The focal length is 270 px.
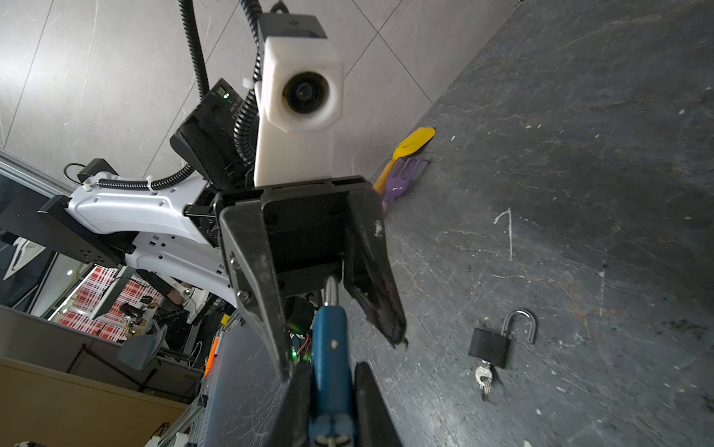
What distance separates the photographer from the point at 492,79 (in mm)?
511

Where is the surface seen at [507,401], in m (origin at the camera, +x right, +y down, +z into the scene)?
(0.136, 0.153, 0.260)

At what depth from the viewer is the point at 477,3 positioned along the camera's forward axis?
0.628 m

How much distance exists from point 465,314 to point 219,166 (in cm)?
30.3

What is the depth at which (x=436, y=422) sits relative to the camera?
0.955 feet

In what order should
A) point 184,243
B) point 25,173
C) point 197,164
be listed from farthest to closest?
point 25,173 > point 184,243 > point 197,164

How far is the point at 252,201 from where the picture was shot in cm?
15.5

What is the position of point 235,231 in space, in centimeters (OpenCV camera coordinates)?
(-6.0, 0.4, 12.6)

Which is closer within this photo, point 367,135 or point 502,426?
point 502,426

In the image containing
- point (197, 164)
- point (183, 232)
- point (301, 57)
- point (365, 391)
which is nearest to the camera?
point (365, 391)

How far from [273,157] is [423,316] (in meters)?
0.297

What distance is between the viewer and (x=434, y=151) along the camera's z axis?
0.531 metres

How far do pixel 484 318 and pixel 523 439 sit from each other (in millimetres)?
101

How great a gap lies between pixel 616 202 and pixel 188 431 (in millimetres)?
998

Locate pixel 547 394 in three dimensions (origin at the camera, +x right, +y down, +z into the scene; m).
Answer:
(0.160, 0.136, 0.244)

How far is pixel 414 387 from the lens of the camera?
327 millimetres

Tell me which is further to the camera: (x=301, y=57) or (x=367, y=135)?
(x=367, y=135)

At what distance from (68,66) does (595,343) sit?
2.989ft

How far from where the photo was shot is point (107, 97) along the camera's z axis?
52.6cm

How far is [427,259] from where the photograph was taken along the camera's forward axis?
1.347 feet

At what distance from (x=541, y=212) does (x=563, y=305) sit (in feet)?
0.336

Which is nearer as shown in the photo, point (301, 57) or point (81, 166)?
point (301, 57)

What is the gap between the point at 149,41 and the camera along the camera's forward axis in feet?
1.651
